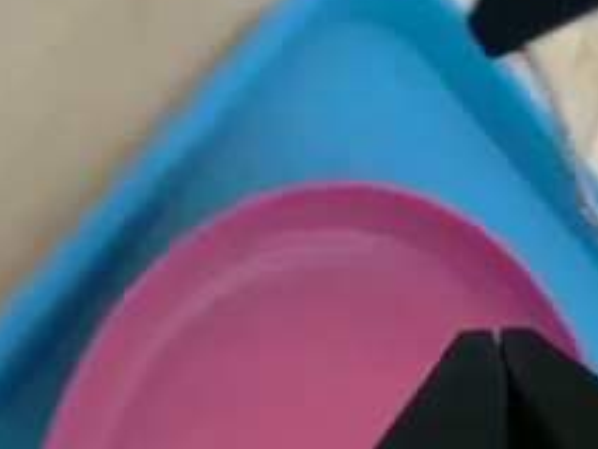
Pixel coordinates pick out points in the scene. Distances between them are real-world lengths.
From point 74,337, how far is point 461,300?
0.509 feet

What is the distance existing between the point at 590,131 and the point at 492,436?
0.418 metres

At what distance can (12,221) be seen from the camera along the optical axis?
292 millimetres

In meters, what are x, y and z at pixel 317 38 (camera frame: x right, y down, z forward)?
(0.008, -0.076, 0.378)

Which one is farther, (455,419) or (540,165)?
(540,165)

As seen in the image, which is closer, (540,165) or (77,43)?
(77,43)

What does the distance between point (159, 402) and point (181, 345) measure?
0.062 feet

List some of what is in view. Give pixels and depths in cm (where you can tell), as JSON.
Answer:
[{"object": "plate", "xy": [258, 379], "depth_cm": 31.1}, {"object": "tray", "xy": [212, 210]}]

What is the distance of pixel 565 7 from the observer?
188mm

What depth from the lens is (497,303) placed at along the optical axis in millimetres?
373

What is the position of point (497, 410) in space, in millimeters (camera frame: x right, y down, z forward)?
(19, 18, 85)

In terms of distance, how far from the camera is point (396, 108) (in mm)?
392

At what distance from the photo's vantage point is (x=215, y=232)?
294mm

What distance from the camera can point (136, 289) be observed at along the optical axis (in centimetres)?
27.3

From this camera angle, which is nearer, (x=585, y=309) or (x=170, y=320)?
(x=170, y=320)

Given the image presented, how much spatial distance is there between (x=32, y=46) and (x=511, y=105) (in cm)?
20.9

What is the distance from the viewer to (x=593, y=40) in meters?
0.489

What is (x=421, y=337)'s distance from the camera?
1.165 feet
